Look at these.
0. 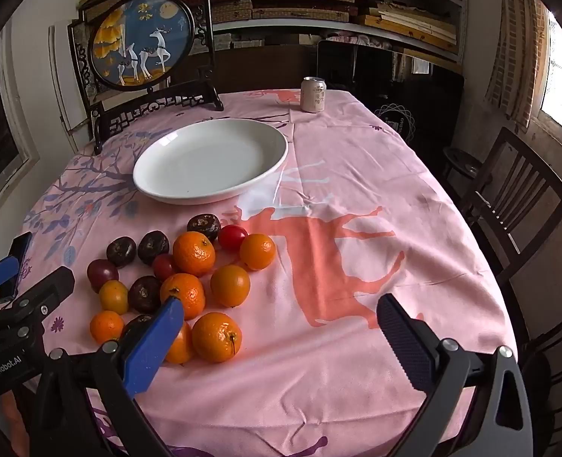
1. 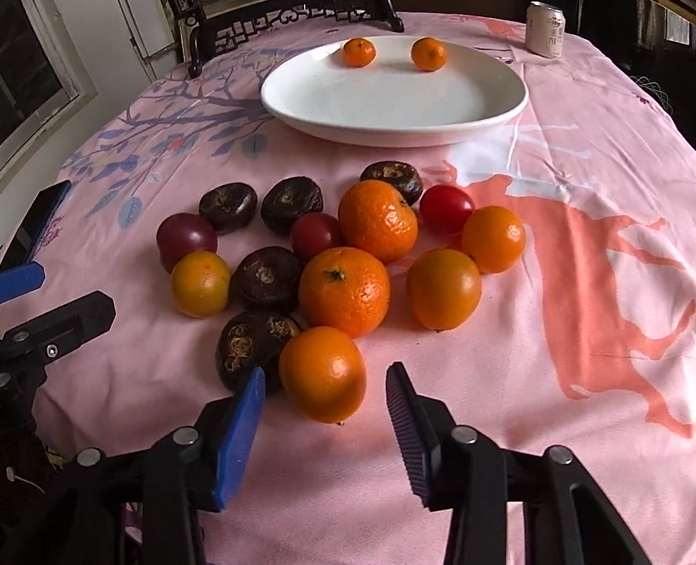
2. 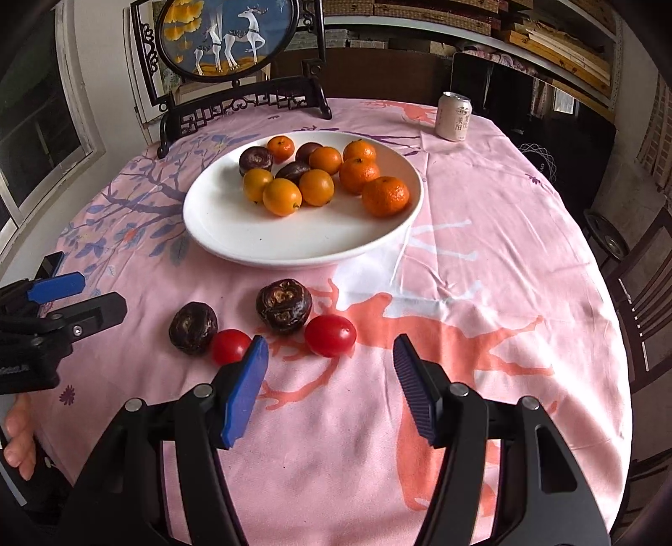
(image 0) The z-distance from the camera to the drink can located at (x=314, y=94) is 51 cm.
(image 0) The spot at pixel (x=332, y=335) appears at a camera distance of 18 cm.
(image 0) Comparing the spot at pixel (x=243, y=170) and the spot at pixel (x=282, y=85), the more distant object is the spot at pixel (x=282, y=85).
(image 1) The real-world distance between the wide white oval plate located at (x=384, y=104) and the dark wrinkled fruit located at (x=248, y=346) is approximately 25 cm.
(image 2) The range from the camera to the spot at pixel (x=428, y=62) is 77 cm.
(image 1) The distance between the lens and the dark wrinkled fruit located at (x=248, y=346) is 15 cm.
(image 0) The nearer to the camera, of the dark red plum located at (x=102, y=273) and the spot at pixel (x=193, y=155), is the dark red plum located at (x=102, y=273).
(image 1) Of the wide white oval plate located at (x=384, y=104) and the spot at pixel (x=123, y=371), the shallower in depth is the spot at pixel (x=123, y=371).
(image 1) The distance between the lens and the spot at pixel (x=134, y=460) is 7 cm.
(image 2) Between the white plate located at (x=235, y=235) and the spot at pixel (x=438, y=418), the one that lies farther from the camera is the white plate located at (x=235, y=235).
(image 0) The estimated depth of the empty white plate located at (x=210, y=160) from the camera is 37 cm.
